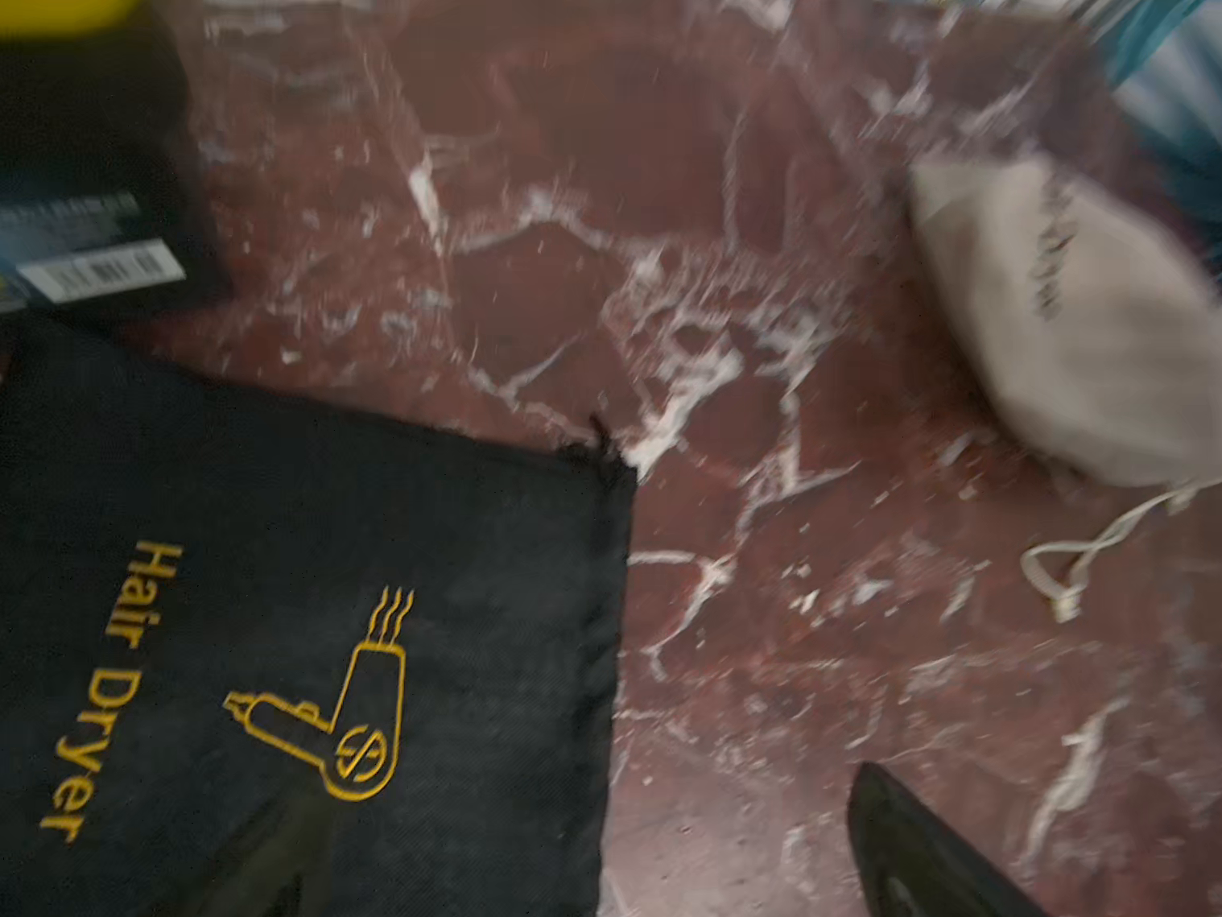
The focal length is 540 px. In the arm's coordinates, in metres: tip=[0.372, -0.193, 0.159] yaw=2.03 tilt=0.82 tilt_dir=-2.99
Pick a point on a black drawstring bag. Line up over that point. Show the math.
Black drawstring bag: pixel (243, 722)
Spot straight below the gripper: (486, 714)
Offset right in the image ≈ -0.088 m
Offset up in the image ≈ 0.000 m
Image right, in the arm's axes = (cos(yaw), sin(yaw)) = (cos(2.03), sin(2.03)) = (-0.443, 0.896)
Image up, in the arm's axes = (-sin(yaw), cos(yaw)) = (-0.896, -0.443)
Move = offset right × image right + offset up × image up = -0.088 × (-0.443, 0.896) + 0.000 × (-0.896, -0.443) = (0.039, -0.079) m
New position = tip + move = (0.372, -0.193) + (0.039, -0.079) = (0.411, -0.272) m
Length of the move = √(0.039² + (-0.079)²) = 0.088 m
Lined up already (within 0.02 m)? 0.088 ≥ 0.02, so no
